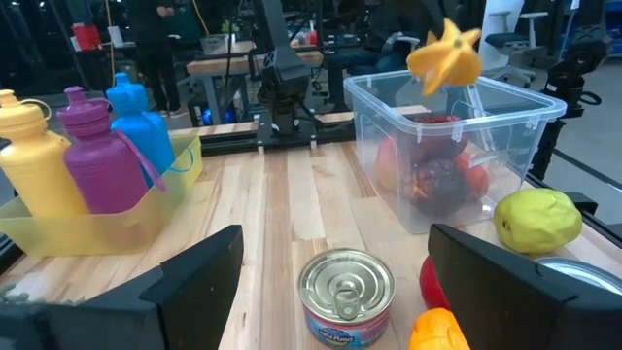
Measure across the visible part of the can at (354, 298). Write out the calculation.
Real span: about 7.6 cm
Edge pixels: (300, 298), (392, 298)
Apparent span = 392 - 300 = 92 px
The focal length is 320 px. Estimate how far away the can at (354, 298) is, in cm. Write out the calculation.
Depth = focal length * real span / apparent span = 320 * 7.6 / 92 = 26.4 cm
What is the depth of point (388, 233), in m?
0.397
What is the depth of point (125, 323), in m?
0.048
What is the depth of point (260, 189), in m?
0.518
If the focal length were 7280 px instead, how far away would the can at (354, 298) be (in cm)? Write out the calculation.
Depth = focal length * real span / apparent span = 7280 * 7.6 / 92 = 601.4 cm
